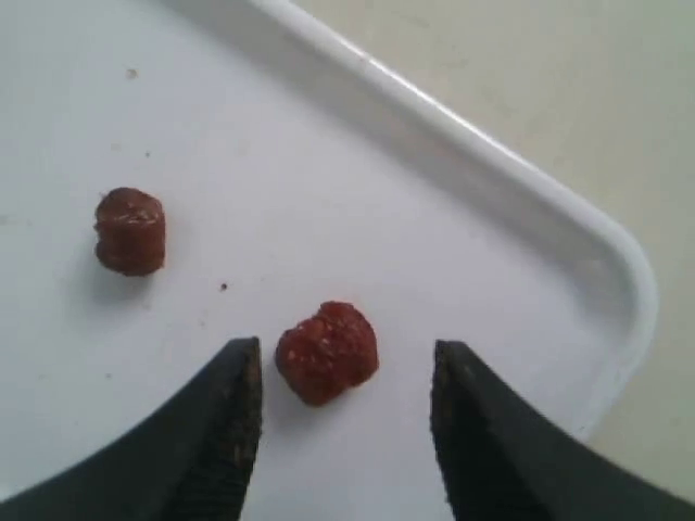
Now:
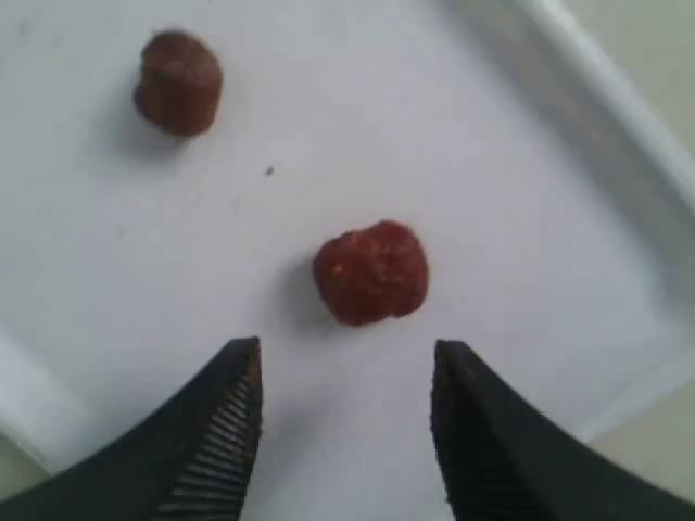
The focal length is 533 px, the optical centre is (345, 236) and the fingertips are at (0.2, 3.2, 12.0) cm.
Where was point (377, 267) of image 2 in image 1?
[323, 344]
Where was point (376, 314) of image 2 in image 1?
[334, 388]
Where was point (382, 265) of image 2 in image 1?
[327, 341]
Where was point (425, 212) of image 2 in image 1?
[363, 288]
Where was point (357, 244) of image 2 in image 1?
[304, 329]
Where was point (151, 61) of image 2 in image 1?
[104, 219]
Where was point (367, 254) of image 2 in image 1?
[313, 335]
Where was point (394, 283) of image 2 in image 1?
[341, 355]
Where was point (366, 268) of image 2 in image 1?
[314, 348]
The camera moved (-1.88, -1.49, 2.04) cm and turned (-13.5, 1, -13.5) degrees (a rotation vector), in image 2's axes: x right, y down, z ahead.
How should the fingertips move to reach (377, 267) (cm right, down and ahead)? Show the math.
Match in image 1: (323, 344)
Lens distortion: small
With the camera's turn undone = (323, 344) rotated by (13.5, -1, 13.5) degrees = (305, 209)
Parallax in x = 305 − 377 = -72 px
Pixels from centre = 305 − 345 = -40 px
Depth = (focal length × move right − pixels from centre × move ahead) ÷ parallax = (533 × (-1.88) − (-40) × 2.04) ÷ (-72) = (-1002.04 − (-81.6)) ÷ (-72) = -920.44 ÷ (-72) = 12.8 cm
Right of the camera = (x − centre x) × depth ÷ focal length = (377 − 345) × 12.8 ÷ 533 = 0.8 cm
Down from the camera = (y − centre y) × depth ÷ focal length = (267 − 236) × 12.8 ÷ 533 = 0.7 cm
Offset = (right, down, depth) − fingertips = (0.8, 0.7, 12.8) − (0.2, 3.2, 12.0) = (0.6, -2.5, 0.8) cm
Between the fingers? no
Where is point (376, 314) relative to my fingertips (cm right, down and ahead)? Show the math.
Match in image 1: (334, 388)
Lens distortion: small
With the camera's turn undone = (334, 388) rotated by (13.5, -1, 13.5) degrees = (306, 252)
Parallax in x = 306 − 376 = -70 px
Pixels from centre = 306 − 345 = -39 px
Depth = (focal length × move right − pixels from centre × move ahead) ÷ parallax = (533 × (-1.88) − (-39) × 2.04) ÷ (-70) = (-1002.04 − (-79.56)) ÷ (-70) = -922.48 ÷ (-70) = 13.2 cm
Right of the camera = (x − centre x) × depth ÷ focal length = (376 − 345) × 13.2 ÷ 533 = 0.8 cm
Down from the camera = (y − centre y) × depth ÷ focal length = (314 − 236) × 13.2 ÷ 533 = 1.9 cm
Offset = (right, down, depth) − fingertips = (0.8, 1.9, 13.2) − (0.2, 3.2, 12.0) = (0.6, -1.3, 1.2) cm
Between the fingers? no
